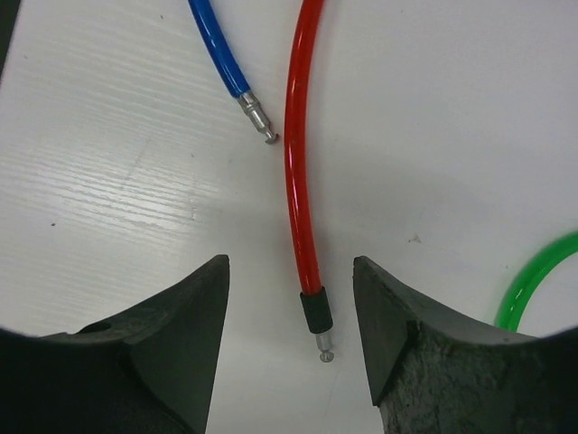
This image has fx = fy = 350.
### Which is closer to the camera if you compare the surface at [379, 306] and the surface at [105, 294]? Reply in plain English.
It looks like the surface at [379, 306] is nearer.

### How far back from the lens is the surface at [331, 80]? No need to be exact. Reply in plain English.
I'd estimate 223 millimeters.

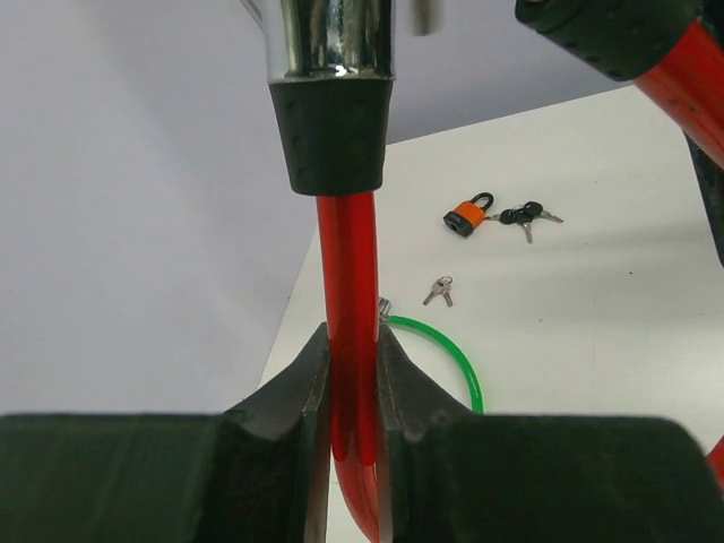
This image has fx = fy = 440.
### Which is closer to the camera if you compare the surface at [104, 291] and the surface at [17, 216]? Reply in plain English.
It looks like the surface at [17, 216] is nearer.

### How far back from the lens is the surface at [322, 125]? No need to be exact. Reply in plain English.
I'd estimate 80 millimeters.

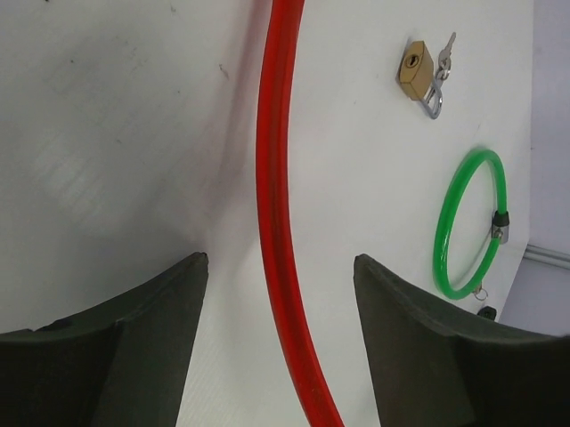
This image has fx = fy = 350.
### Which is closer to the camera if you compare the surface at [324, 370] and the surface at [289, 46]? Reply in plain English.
It looks like the surface at [289, 46] is nearer.

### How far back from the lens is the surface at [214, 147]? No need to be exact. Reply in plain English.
I'd estimate 144 millimeters.

